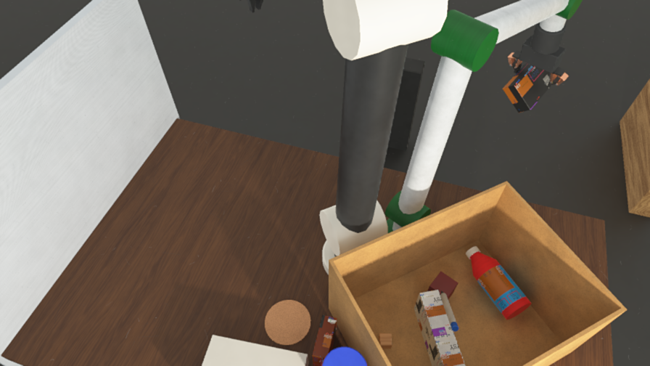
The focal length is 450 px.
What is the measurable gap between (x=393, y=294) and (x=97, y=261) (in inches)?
26.94

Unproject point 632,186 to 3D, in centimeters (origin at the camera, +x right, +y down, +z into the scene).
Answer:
(138.1, 1.8, 204.6)

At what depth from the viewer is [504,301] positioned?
934 millimetres

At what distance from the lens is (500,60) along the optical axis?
268.7cm

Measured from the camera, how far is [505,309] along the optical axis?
93.2 cm

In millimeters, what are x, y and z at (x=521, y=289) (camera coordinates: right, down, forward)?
(428, 232, 993)

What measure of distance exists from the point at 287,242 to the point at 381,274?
0.816ft

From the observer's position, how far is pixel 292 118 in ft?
7.887

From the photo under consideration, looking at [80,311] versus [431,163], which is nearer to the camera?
[431,163]

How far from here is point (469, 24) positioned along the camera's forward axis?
2.203 ft

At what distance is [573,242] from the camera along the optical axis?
3.542 feet

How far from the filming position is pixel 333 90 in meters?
2.536

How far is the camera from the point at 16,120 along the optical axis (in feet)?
2.727

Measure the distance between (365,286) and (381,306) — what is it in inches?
2.29

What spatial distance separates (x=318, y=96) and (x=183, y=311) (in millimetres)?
1717

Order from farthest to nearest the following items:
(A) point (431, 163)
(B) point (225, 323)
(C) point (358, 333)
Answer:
1. (B) point (225, 323)
2. (A) point (431, 163)
3. (C) point (358, 333)

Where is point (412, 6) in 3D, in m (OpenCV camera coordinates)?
(0.093, -0.186, 0.482)

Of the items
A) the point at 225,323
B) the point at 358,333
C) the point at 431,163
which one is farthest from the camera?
the point at 225,323

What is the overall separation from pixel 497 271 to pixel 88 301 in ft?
2.914

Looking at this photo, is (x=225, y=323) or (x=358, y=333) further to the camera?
(x=225, y=323)

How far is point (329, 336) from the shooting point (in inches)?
34.28

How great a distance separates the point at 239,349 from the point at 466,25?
696 millimetres
